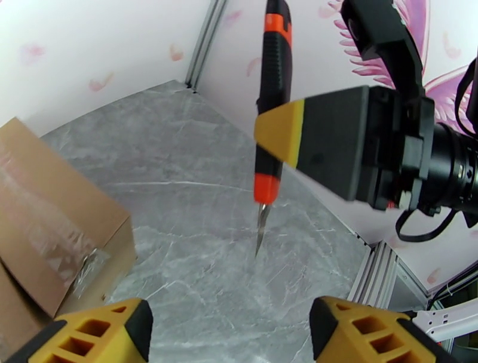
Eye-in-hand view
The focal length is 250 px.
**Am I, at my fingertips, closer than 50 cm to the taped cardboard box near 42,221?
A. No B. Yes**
B.

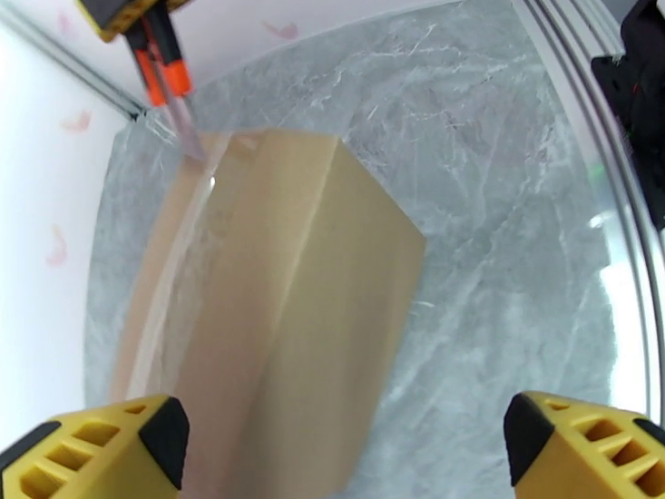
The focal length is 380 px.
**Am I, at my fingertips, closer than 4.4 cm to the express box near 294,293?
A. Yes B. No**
B.

